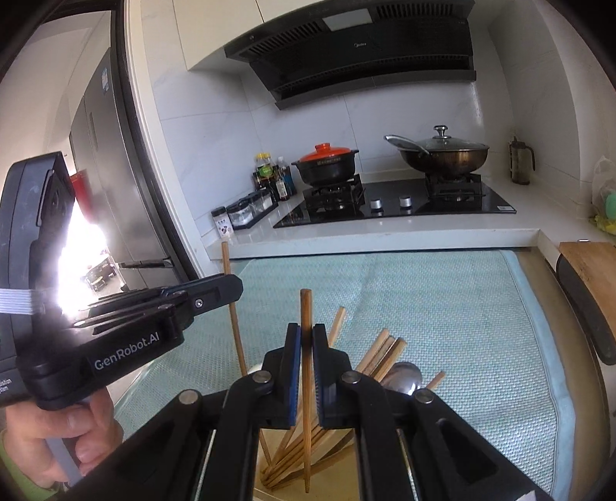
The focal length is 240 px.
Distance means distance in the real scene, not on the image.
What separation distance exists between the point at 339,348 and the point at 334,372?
0.980 feet

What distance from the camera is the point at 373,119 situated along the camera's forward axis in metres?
0.90

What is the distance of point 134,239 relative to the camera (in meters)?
0.91

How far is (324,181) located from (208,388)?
70.4 centimetres

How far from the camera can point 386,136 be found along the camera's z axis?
44.8cm

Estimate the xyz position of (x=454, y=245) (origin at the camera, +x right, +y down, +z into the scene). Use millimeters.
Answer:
(342, -18, 480)

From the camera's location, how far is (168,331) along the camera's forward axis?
0.08 metres

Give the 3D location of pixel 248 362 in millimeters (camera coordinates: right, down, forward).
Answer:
(-104, 193, 370)

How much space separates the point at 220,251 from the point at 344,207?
1.486ft

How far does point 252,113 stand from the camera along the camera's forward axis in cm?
106.6

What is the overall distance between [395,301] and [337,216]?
0.36 meters

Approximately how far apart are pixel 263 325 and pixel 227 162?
0.76m

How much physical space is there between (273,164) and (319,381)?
1.16 metres

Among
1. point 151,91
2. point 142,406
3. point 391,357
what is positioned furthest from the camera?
point 151,91

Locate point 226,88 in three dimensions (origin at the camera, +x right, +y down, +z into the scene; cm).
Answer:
(-37.8, -77.3, 88.5)

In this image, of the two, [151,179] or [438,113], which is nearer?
[151,179]

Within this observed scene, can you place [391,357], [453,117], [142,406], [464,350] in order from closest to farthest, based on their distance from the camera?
[391,357] < [464,350] < [142,406] < [453,117]

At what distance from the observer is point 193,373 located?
0.36 m

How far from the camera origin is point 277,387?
7.4 cm

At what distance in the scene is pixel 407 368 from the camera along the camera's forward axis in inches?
6.27

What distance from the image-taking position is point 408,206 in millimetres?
620

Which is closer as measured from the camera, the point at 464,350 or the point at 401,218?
the point at 464,350

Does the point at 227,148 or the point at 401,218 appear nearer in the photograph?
the point at 401,218
